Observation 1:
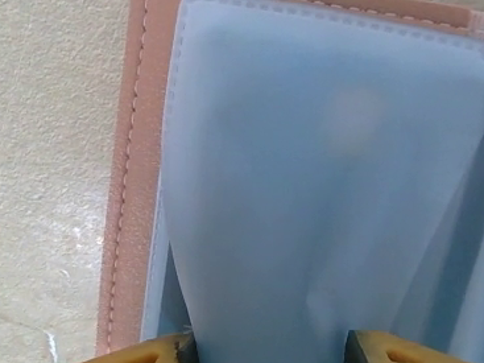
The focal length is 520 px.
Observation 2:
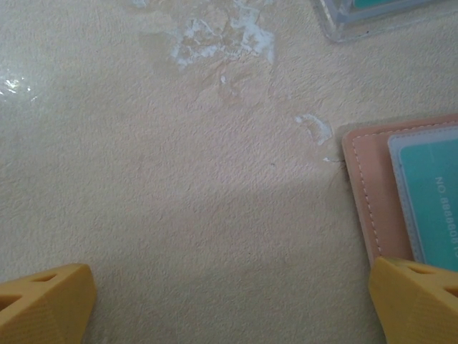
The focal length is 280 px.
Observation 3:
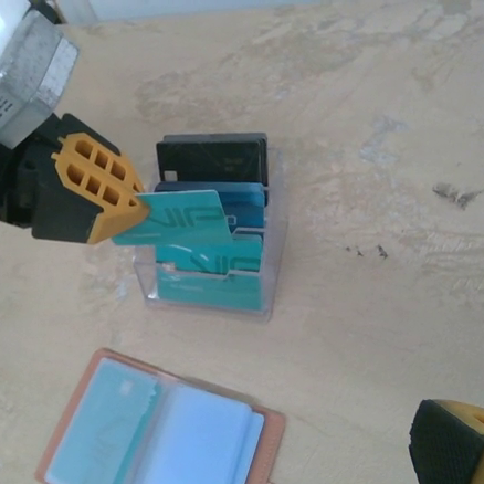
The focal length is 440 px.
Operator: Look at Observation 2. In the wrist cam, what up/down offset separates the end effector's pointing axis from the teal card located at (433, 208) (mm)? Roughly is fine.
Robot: Roughly 17 millimeters up.
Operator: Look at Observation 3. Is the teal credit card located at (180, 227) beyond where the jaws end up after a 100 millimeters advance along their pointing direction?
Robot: yes
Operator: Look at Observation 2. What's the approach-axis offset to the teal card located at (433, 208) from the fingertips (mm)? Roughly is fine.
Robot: 12 millimeters along the approach axis.
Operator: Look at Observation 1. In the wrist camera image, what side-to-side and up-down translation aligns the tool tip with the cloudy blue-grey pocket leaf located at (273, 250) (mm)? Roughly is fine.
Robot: The move is 0 millimeters left and 16 millimeters up.
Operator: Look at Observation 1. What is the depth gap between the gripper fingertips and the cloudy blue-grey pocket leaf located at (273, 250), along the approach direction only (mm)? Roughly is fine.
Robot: 10 millimeters from the fingertips.
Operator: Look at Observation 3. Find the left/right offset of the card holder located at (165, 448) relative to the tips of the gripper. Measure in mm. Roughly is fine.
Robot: About 22 millimeters left, I think.
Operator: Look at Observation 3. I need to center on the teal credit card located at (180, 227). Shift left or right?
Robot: I'm going with left.
